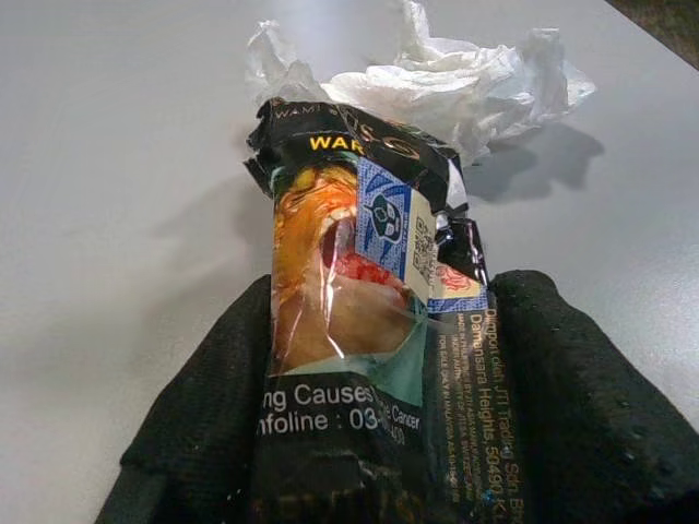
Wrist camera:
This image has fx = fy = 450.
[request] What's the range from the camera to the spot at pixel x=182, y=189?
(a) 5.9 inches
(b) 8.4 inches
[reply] a
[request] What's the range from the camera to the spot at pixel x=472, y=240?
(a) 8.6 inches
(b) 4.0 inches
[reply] b
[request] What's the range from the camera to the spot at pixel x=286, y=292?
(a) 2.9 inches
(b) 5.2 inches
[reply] a
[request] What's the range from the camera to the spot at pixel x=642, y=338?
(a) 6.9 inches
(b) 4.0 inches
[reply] b
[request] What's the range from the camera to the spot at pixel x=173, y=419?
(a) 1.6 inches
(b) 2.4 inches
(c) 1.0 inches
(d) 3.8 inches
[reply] b
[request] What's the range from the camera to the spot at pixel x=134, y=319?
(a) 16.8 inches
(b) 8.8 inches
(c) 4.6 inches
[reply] c
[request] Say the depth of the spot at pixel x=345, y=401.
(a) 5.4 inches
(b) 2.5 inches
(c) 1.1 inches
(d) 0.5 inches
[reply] b
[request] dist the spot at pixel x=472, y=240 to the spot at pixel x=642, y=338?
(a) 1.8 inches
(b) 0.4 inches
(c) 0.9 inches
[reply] a
